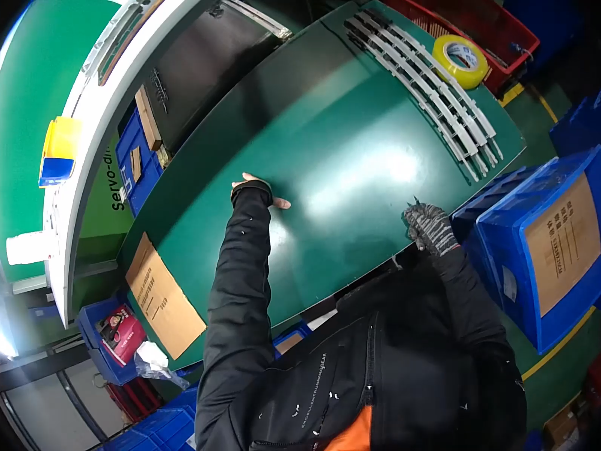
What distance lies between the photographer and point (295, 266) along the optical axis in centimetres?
53.0

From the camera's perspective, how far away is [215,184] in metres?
0.577

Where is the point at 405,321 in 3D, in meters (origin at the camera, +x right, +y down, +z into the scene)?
(0.143, 0.130, 0.272)

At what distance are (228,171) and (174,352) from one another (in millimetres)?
742

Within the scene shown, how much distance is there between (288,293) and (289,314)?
0.059 metres

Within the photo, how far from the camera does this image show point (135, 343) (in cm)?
76.3

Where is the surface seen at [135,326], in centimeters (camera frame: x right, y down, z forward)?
(-76.5, 46.0, 78.3)

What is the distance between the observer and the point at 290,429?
0.157 meters

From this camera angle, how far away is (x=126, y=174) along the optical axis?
0.872 m

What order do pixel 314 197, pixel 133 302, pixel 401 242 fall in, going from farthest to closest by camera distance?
pixel 133 302
pixel 314 197
pixel 401 242

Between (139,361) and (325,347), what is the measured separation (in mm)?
1303

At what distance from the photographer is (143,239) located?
2.346 feet

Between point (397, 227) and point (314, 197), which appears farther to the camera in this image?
point (314, 197)

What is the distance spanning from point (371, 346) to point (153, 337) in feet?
3.212

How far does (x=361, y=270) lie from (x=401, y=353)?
0.278 meters

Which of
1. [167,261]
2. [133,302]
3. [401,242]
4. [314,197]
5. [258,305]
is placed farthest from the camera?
[133,302]

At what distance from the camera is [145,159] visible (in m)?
0.793

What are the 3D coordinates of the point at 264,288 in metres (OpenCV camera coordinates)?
(-0.057, 0.099, 0.351)

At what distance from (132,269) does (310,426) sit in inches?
36.86

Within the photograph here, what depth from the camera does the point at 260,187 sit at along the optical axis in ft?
1.361

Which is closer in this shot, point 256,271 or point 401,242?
point 256,271

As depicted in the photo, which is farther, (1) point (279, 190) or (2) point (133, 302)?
(2) point (133, 302)

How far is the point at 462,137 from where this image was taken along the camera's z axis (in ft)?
1.099
